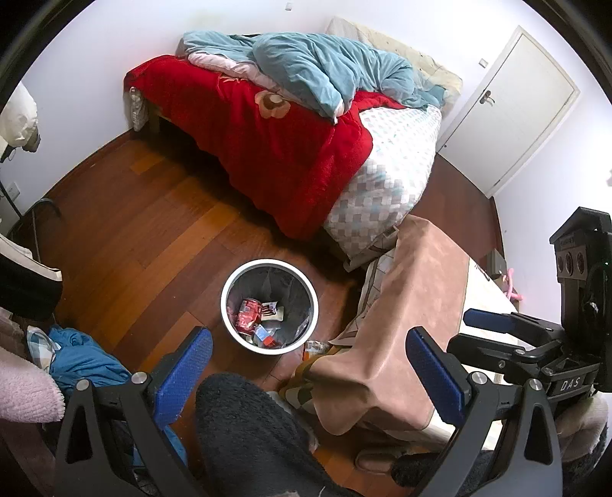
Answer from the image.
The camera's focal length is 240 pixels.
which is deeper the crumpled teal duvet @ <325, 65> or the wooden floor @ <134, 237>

When the crumpled teal duvet @ <325, 65> and the wooden floor @ <134, 237> are compared by camera distance, the farther is the wooden floor.

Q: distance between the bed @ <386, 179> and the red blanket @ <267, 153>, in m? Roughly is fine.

The red blanket @ <267, 153> lies at a distance from the bed @ <386, 179> of about 0.40 metres.

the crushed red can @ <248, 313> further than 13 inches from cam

yep

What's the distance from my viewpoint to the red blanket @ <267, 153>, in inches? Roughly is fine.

Relative to the camera, the red blanket @ <267, 153> sits at a depth of 29 inches.

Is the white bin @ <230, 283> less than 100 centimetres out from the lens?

yep

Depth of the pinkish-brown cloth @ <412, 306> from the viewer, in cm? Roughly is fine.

From the viewpoint of this photo, the pinkish-brown cloth @ <412, 306> is 49 centimetres away.

